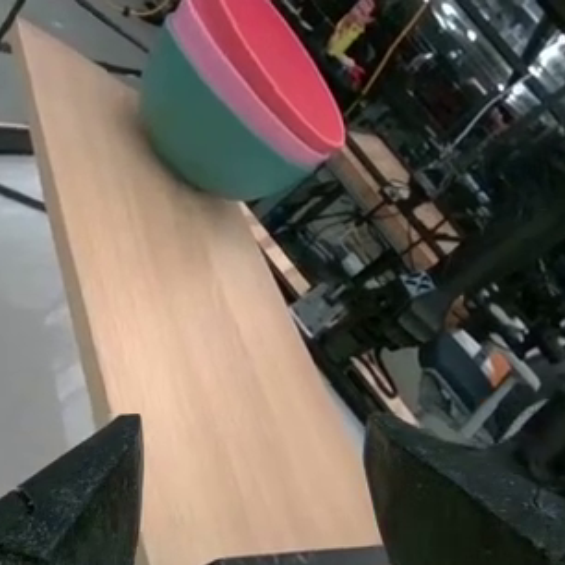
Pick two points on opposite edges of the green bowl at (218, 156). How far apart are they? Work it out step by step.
Real size ~ 11.6 cm
Edge pixels: (145, 74), (265, 195)
Size in pixels = sqrt((265 - 145)**2 + (195 - 74)**2) = 170 px
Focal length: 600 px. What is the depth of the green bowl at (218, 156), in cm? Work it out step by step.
Depth = focal length * real size / size in pixels = 600 * 11.6 / 170 = 40.9 cm
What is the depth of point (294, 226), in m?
2.684
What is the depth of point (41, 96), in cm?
37.3
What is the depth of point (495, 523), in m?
0.067
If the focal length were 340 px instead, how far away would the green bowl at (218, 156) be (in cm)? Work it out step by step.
Depth = focal length * real size / size in pixels = 340 * 11.6 / 170 = 23.2 cm
